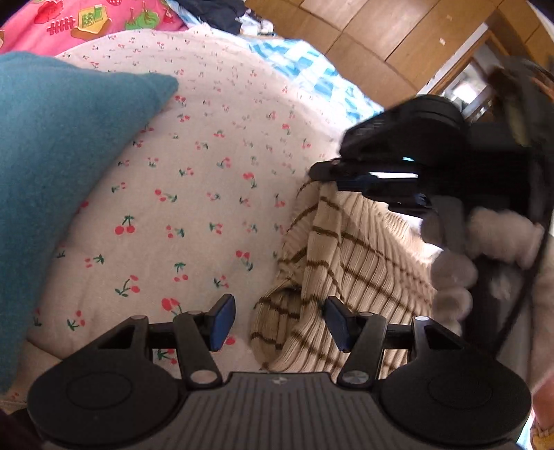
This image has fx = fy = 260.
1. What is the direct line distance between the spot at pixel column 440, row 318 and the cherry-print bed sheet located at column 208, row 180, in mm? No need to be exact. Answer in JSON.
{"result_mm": 206}
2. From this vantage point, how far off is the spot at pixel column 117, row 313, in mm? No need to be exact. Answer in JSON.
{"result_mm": 120}
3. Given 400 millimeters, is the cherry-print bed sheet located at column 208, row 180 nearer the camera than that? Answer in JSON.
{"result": true}
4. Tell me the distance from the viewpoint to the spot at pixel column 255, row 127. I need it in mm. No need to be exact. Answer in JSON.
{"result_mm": 311}
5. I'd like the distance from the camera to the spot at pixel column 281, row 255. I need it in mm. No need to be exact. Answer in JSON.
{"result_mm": 215}
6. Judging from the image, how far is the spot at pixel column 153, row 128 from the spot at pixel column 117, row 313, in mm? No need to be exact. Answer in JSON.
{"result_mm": 187}
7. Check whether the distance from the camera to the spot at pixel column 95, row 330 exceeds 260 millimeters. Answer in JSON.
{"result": false}
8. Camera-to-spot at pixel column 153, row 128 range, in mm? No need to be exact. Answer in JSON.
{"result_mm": 221}
